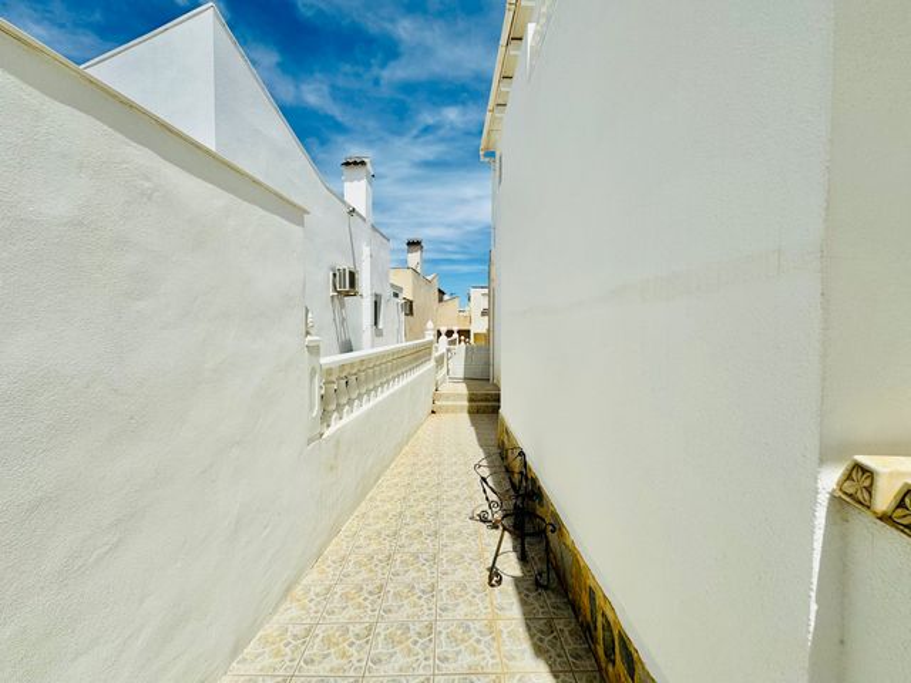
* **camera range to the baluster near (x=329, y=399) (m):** 3.14
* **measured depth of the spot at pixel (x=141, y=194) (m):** 1.77
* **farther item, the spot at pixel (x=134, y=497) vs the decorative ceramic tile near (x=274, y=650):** decorative ceramic tile near (x=274, y=650)
